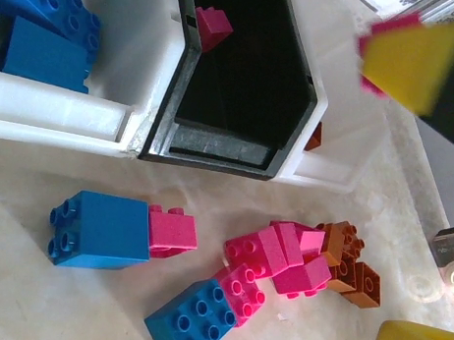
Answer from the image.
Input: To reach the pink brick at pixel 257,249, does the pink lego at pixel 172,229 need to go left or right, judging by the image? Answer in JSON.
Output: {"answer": "right"}
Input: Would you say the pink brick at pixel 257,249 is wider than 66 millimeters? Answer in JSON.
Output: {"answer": false}
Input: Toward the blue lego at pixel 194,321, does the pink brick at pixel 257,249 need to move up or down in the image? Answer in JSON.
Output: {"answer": "down"}
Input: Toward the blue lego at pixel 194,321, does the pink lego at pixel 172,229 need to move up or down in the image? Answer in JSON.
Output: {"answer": "down"}
